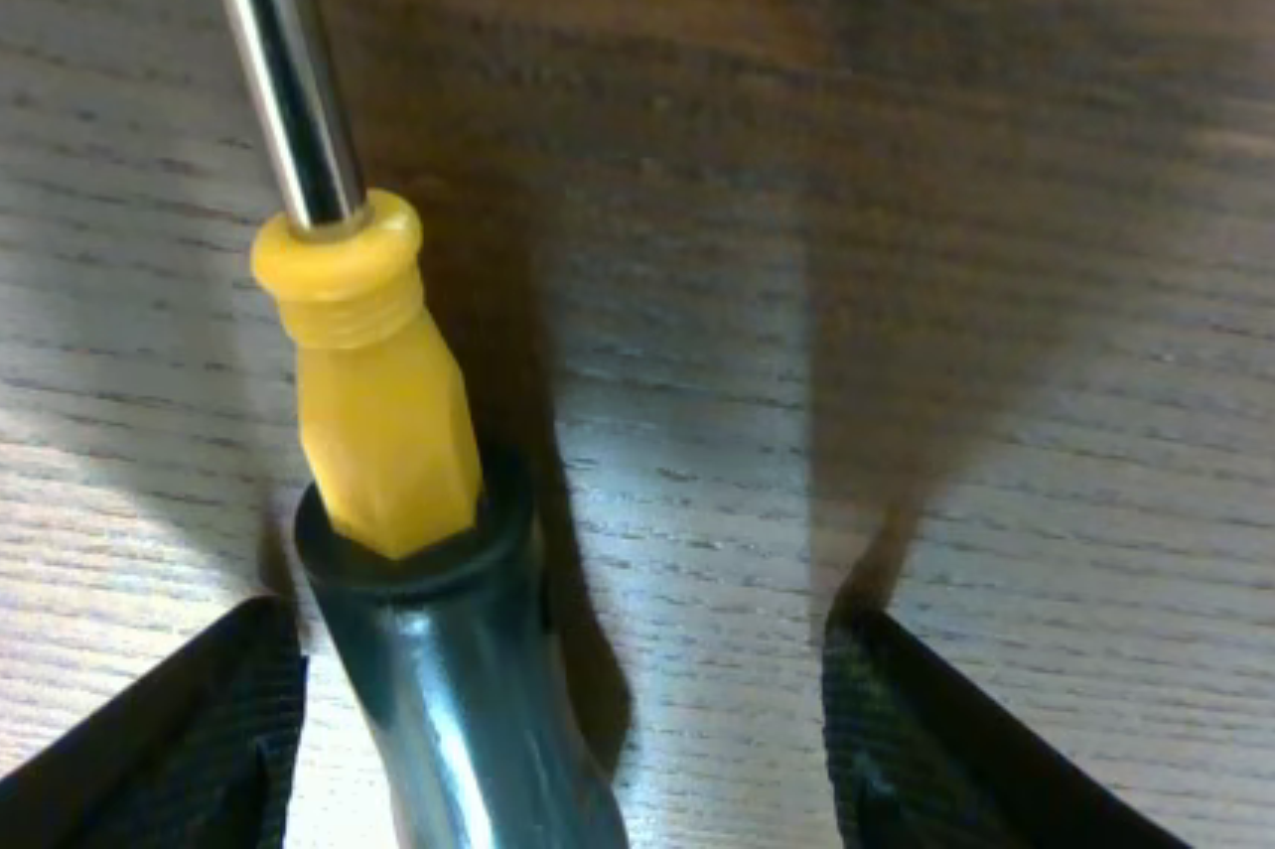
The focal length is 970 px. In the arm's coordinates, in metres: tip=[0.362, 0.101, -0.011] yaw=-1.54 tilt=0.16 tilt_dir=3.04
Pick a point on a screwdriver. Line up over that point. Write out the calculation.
Screwdriver: at (418, 531)
Going straight down, the gripper lands at: (563, 656)
Error right in the image ≈ -0.009 m
Error up in the image ≈ 0.032 m
Image right, in the arm's axes = (cos(yaw), sin(yaw)) = (cos(-1.54), sin(-1.54)) = (0.031, -1.000)
Image up, in the arm's axes = (-sin(yaw), cos(yaw)) = (1.000, 0.031)
Move = error right × image right + error up × image up = -0.009 × (0.031, -1.000) + 0.032 × (1.000, 0.031) = (0.032, 0.010) m
Goal = tip + move = (0.362, 0.101) + (0.032, 0.010) = (0.394, 0.111) m
Length of the move = √(0.032² + 0.010²) = 0.034 m
Lined up to begin with (within 0.02 m)? 0.034 ≥ 0.02, so no
